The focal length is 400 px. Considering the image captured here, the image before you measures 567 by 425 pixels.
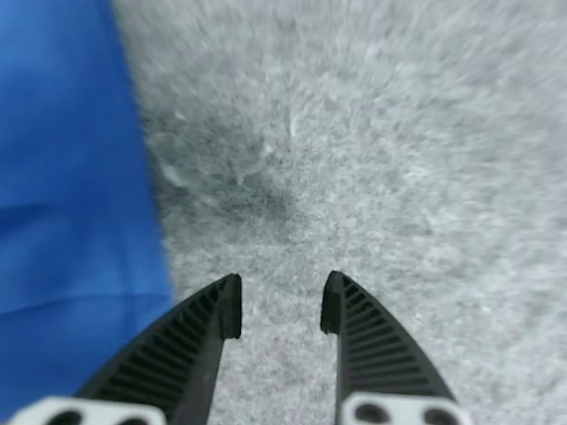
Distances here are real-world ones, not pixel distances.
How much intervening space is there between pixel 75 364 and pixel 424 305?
140mm

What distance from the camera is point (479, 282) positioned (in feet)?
0.499

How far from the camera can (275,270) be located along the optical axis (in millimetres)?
157

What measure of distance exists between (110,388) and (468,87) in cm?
14.9

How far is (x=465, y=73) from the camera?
0.151m

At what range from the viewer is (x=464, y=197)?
151 mm

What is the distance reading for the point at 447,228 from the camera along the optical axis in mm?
152

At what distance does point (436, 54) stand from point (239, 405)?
0.513 feet

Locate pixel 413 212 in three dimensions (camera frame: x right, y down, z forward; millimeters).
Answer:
(47, 0, 153)

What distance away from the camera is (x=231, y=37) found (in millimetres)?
156

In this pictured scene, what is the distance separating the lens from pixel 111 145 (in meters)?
0.159

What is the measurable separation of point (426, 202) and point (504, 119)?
4.2cm

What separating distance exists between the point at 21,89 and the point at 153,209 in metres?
0.071

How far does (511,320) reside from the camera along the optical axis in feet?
0.499

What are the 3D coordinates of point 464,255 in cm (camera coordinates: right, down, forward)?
(6.6, 1.6, 15.2)

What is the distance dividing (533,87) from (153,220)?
15.3 centimetres

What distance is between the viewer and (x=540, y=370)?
0.152 metres

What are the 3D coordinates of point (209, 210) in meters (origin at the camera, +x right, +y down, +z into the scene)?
(-0.032, -0.001, 0.158)
